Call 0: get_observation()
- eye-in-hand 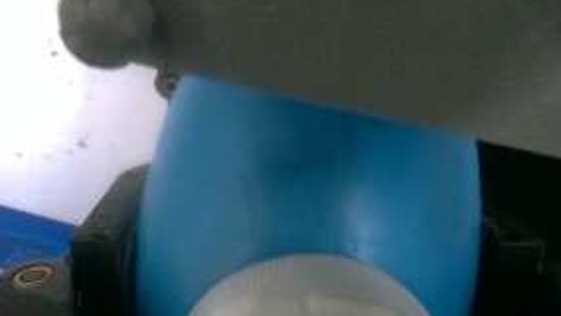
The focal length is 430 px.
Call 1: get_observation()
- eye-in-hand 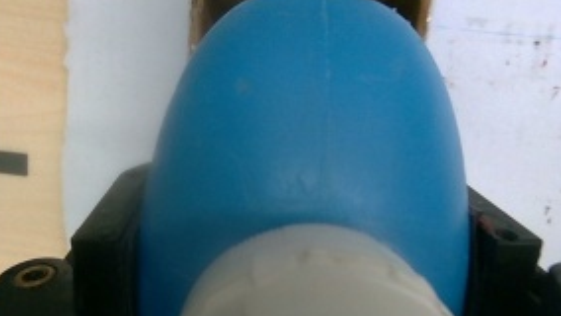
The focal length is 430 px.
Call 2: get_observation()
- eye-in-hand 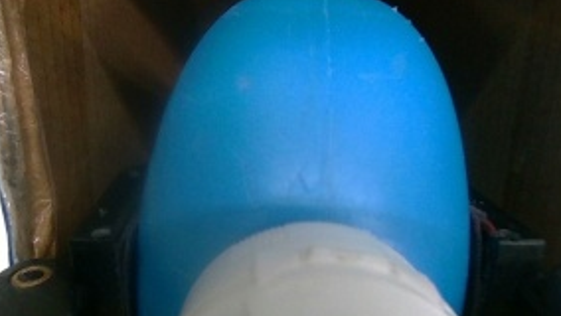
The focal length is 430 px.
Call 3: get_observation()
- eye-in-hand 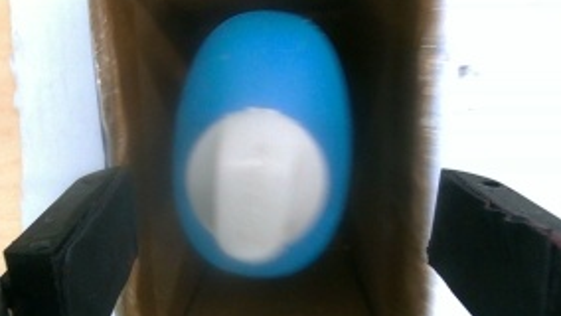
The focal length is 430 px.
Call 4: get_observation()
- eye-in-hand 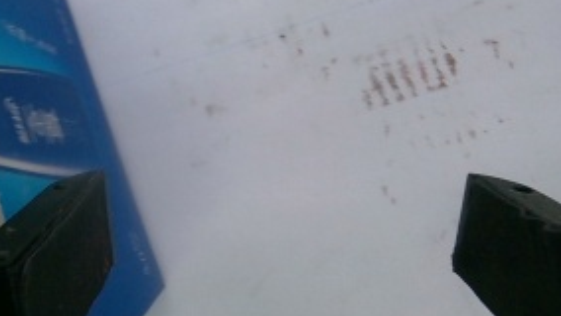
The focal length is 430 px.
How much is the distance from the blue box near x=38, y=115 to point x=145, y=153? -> Approximately 11.4 centimetres
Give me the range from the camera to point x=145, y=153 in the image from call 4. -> Approximately 31.7 centimetres
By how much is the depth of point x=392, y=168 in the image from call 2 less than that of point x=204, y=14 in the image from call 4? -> 24.8 centimetres
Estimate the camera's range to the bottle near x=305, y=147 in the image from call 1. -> Approximately 6.7 centimetres
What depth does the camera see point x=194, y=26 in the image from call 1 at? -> Approximately 18.2 centimetres
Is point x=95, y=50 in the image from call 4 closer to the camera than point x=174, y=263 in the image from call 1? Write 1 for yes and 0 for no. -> 0
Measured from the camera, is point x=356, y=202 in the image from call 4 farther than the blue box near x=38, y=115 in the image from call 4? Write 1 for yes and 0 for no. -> 1
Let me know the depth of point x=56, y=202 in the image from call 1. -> Approximately 38.1 centimetres
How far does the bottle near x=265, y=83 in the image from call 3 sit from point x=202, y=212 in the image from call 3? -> Approximately 3.9 centimetres
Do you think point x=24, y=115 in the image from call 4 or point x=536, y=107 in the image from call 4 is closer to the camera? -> Point x=24, y=115 in the image from call 4
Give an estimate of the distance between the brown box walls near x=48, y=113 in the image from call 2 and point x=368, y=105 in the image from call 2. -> Approximately 4.9 centimetres
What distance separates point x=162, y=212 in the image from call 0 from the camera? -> Approximately 7.3 centimetres
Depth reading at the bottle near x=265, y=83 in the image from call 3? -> Approximately 11.8 centimetres
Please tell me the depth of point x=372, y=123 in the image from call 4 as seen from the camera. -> Approximately 32.6 centimetres
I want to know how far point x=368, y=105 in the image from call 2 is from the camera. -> Approximately 6.6 centimetres
